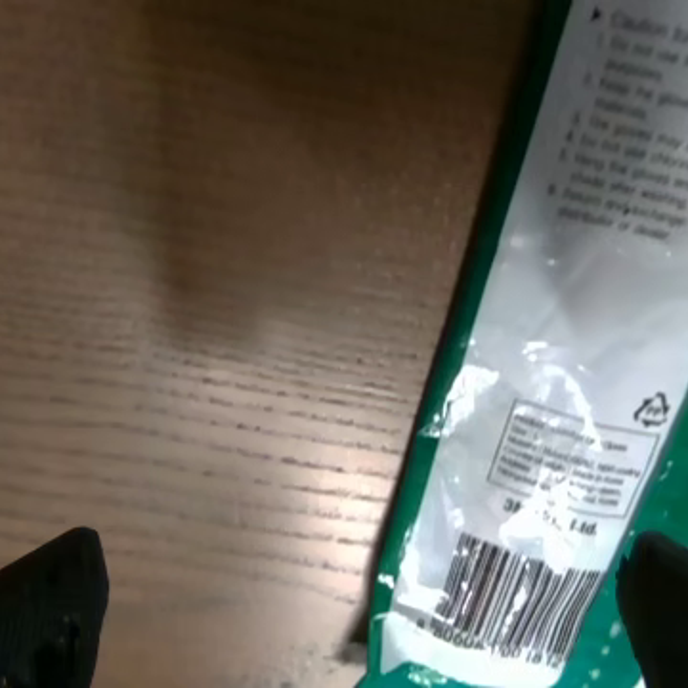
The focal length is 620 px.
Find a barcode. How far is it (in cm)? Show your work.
Location: (511, 610)
Edges: (446, 585), (580, 623)
Size in pixels = √((580 − 446)² + (623 − 585)²) = 139 px
True size ≈ 3.5 cm
Distance = focal length × true size / size in pixels = 620 × 3.5 / 139 = 15.6 cm
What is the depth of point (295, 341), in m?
0.140
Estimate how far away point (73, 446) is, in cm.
14.8
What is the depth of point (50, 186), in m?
0.127
